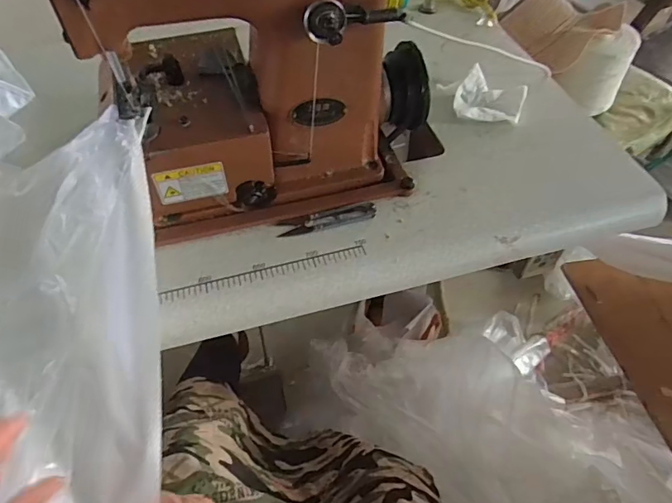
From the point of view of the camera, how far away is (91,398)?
1.197 ft

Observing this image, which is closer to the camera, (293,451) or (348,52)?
(348,52)

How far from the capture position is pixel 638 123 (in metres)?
1.064

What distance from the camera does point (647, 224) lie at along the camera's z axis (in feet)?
1.712

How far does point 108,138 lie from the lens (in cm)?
40.8

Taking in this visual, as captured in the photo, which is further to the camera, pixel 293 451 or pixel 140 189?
pixel 293 451

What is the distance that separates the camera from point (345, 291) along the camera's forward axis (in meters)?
0.446

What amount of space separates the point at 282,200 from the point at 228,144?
0.094 meters

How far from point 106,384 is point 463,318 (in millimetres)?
1028

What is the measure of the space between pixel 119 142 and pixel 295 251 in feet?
0.593

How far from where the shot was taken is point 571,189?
50.3 cm

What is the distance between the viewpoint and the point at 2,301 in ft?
1.245

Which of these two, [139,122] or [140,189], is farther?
[139,122]

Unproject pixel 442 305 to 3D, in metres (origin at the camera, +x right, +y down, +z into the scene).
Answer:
(0.281, 0.143, 1.257)

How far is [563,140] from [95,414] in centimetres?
54.6

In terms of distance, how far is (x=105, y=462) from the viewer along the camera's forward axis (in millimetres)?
349

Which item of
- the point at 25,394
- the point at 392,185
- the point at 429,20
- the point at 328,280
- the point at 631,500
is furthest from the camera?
the point at 429,20

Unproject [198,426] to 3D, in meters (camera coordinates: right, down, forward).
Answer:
(-0.183, 0.233, 0.634)

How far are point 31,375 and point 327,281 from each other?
0.242m

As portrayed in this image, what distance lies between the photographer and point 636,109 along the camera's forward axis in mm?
1091

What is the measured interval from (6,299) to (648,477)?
30.78 inches

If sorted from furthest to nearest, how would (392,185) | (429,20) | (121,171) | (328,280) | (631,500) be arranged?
(429,20), (631,500), (392,185), (328,280), (121,171)

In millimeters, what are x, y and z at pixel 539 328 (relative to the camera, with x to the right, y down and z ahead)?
(508, 193, 1191)
